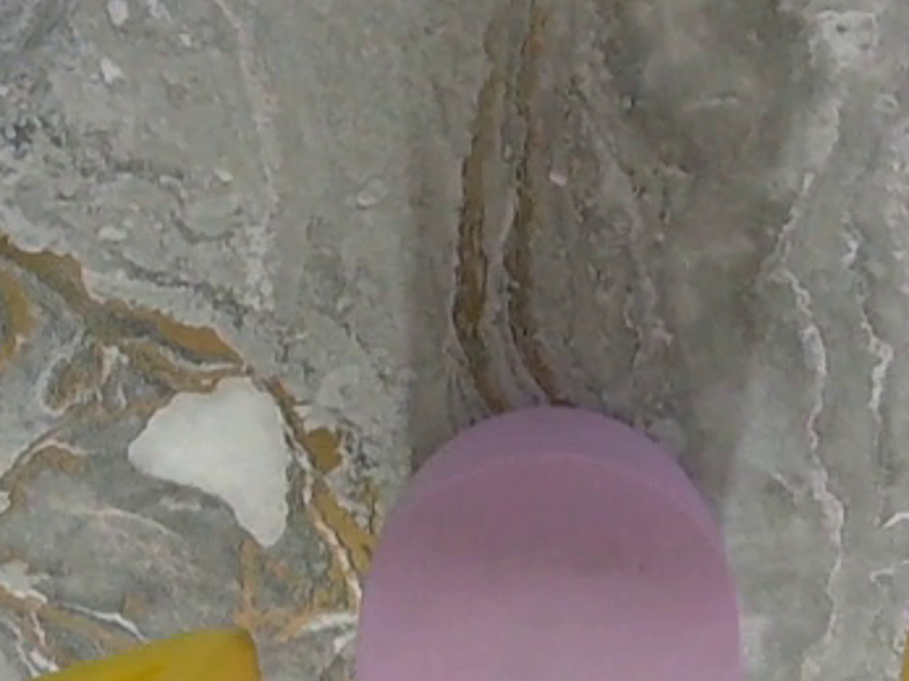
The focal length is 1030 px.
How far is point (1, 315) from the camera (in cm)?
12.4
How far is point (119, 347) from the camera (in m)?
0.124
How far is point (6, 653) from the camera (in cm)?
13.1
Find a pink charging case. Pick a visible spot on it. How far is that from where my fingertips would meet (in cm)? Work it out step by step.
Where the fingertips would meet: pixel (583, 671), depth ≈ 9.3 cm
Pink charging case: pixel (548, 663), depth ≈ 10.3 cm
Ahead = object depth − fingertip depth = 10.3 − 9.3 = 1.0 cm
Right of the fingertips ≈ -0.3 cm
Down from the fingertips ≈ 0.3 cm
Total distance = √(ahead² + right² + down²) = √(1.0² + (-0.3)² + 0.3²) = 1.1 cm
